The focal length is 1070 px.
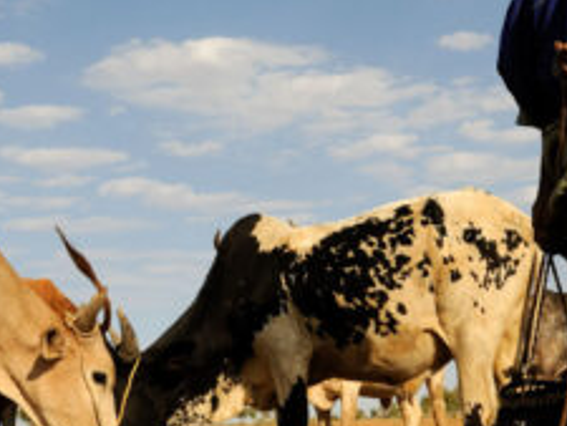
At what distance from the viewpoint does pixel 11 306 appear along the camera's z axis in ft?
24.2

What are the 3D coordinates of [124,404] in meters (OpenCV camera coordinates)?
(-1.22, 1.49, 8.60)

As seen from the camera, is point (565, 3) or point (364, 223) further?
point (364, 223)

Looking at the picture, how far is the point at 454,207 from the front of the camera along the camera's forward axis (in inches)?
333

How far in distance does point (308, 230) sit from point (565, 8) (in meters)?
5.28

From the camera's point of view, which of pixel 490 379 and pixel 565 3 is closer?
pixel 565 3

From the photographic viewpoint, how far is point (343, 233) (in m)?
8.52

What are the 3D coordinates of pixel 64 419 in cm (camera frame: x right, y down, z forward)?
(-149, 142, 765)

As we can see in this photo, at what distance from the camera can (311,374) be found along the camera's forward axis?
8878mm

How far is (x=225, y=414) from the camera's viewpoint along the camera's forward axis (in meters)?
9.21

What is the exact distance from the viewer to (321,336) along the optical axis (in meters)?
8.57

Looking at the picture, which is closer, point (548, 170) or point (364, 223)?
point (548, 170)

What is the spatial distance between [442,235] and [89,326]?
2718mm

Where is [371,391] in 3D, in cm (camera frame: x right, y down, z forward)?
(124, 249, 1496)

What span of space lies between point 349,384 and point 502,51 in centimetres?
878

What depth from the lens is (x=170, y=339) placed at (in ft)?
30.3

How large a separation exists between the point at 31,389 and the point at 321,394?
20.5 ft

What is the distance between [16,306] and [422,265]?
2985mm

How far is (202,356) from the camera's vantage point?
9.04 m

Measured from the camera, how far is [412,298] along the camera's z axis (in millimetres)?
8297

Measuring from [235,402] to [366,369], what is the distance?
4.04ft
